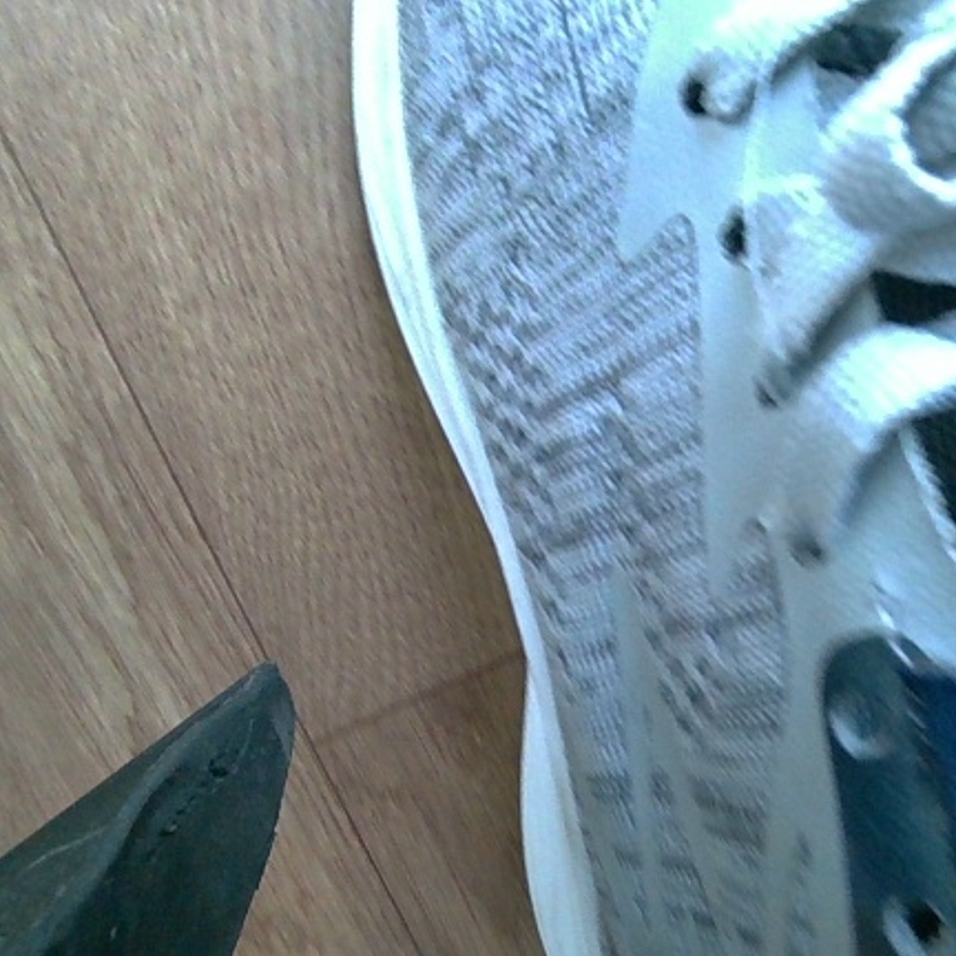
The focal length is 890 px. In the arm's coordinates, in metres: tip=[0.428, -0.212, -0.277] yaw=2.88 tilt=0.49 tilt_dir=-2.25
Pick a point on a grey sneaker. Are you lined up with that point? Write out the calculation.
Grey sneaker: pixel (587, 476)
Spot straight below the gripper: (641, 695)
Gap right in the image ≈ -0.007 m
Gap up in the image ≈ 0.025 m
Image right, in the arm's axes = (cos(yaw), sin(yaw)) = (cos(2.88), sin(2.88)) = (-0.966, 0.259)
Image up, in the arm's axes = (-sin(yaw), cos(yaw)) = (-0.259, -0.966)
Move = gap right · image right + gap up · image up = -0.007 · (-0.966, 0.259) + 0.025 · (-0.259, -0.966) = (0.000, -0.026) m
New position = tip + move = (0.428, -0.212) + (0.000, -0.026) = (0.428, -0.238) m
Distance to move = √(0.000² + (-0.026)²) = 0.026 m
Lined up (within 0.02 m)? 0.026 ≥ 0.02, so no
